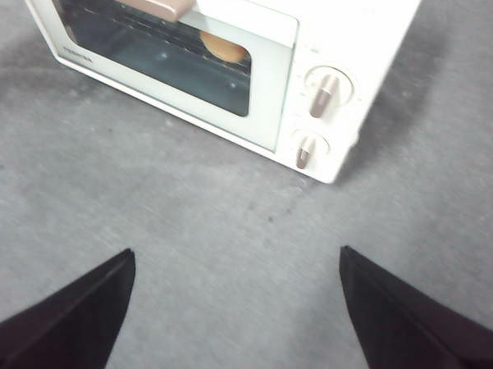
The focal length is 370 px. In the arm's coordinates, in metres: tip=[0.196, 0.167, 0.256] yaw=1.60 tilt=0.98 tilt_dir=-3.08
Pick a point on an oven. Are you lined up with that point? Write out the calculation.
Oven: at (353, 25)
Going straight down, the gripper lands at: (248, 364)
Error right in the picture ~ 0.070 m
Error up in the picture ~ 0.165 m
Picture right, in the arm's axes = (cos(yaw), sin(yaw)) = (cos(1.60), sin(1.60)) = (-0.029, 1.000)
Picture up, in the arm's axes = (-sin(yaw), cos(yaw)) = (-1.000, -0.029)
Move = error right * picture right + error up * picture up = 0.070 * (-0.029, 1.000) + 0.165 * (-1.000, -0.029) = (-0.167, 0.065) m
Goal = tip + move = (0.196, 0.167) + (-0.167, 0.065) = (0.029, 0.232) m
Length of the move = sqrt((-0.167)**2 + 0.065**2) = 0.179 m
Lined up (within 0.02 m)? 0.179 >= 0.02, so no
